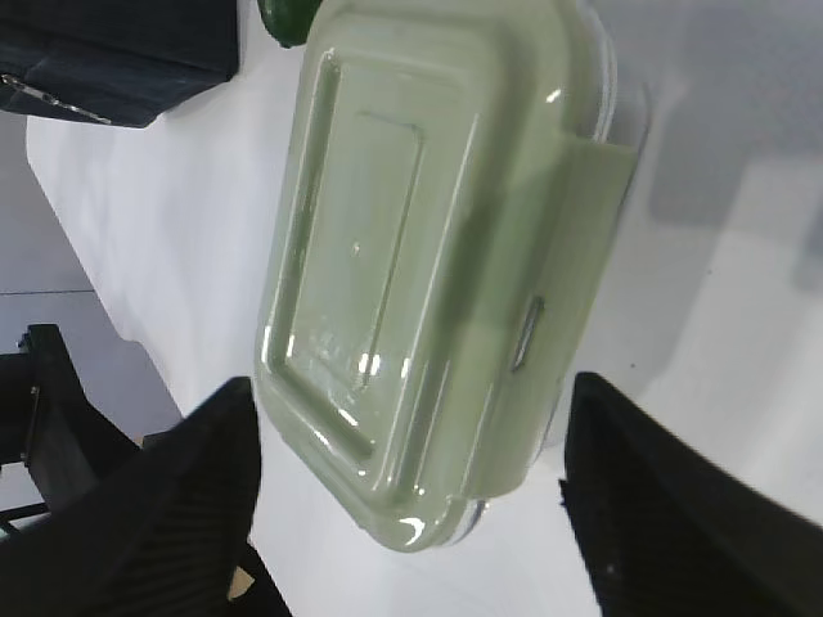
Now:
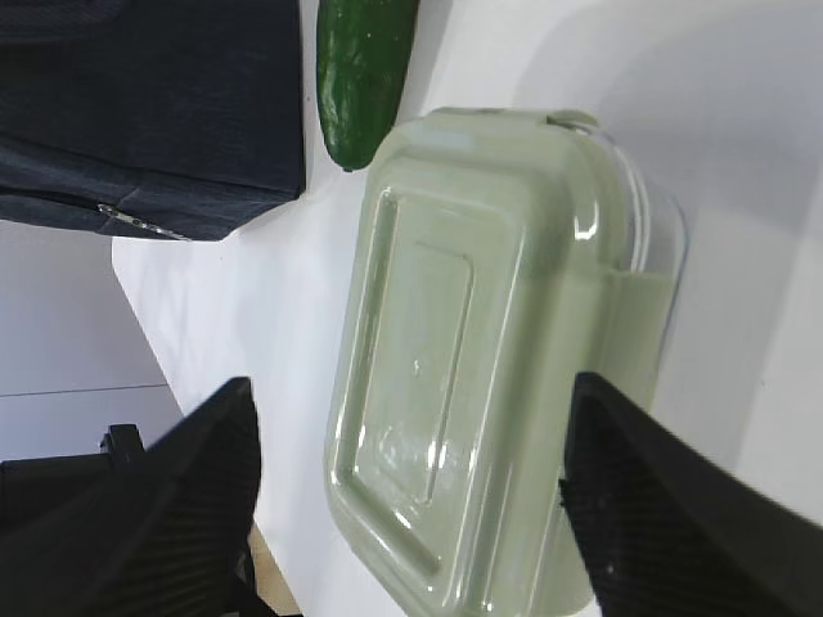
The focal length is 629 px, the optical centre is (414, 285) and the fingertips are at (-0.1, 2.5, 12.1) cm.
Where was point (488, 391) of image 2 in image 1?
[432, 273]
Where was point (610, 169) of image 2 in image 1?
[581, 23]
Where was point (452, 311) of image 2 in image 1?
[396, 188]
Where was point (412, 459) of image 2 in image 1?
[347, 347]
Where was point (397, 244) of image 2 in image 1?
[339, 117]
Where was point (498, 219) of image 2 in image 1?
[453, 82]
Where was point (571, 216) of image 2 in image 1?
[534, 77]
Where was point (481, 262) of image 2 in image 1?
[431, 132]
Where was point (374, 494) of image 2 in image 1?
[307, 381]
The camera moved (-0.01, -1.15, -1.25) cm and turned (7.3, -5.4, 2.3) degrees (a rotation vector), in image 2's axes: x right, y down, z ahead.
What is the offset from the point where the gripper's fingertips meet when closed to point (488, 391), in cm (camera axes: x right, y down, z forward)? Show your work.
Match in image 1: (432, 273)
Lens distortion: small
Corrected for the turn = (432, 273) rotated by (-7.3, 5.4, -2.3) degrees = (493, 352)
Shift in y = 352 - 391 = -39 px
Pixels from centre = 352 - 285 = 67 px
Depth = (focal length * move down - pixels from centre * move ahead) / shift = (629 * (-1.15) - 67 * (-1.25)) / (-39) = (-723.35 - (-83.75)) / (-39) = -639.6 / (-39) = 16.4 cm
Right of the camera = (x - centre x) * depth / focal length = (488 - 414) * 16.4 / 629 = 1.9 cm
Down from the camera = (y - centre y) * depth / focal length = (391 - 285) * 16.4 / 629 = 2.8 cm
Offset = (right, down, depth) - fingertips = (1.9, 2.8, 16.4) - (-0.1, 2.5, 12.1) = (2.0, 0.3, 4.3) cm
Between the fingers? no
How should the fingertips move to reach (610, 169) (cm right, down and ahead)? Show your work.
Match in image 1: (581, 23)
Lens distortion: small
Corrected for the turn = (581, 23) rotated by (-7.3, 5.4, -2.3) degrees = (628, 99)
Shift in y = 99 - 169 = -70 px
Pixels from centre = 99 - 285 = -186 px
Depth = (focal length * move down - pixels from centre * move ahead) / shift = (629 * (-1.15) - (-186) * (-1.25)) / (-70) = (-723.35 - 232.5) / (-70) = -955.85 / (-70) = 13.7 cm
Right of the camera = (x - centre x) * depth / focal length = (610 - 414) * 13.7 / 629 = 4.3 cm
Down from the camera = (y - centre y) * depth / focal length = (169 - 285) * 13.7 / 629 = -2.5 cm
Offset = (right, down, depth) - fingertips = (4.3, -2.5, 13.7) - (-0.1, 2.5, 12.1) = (4.4, -5.0, 1.6) cm
Between the fingers? no
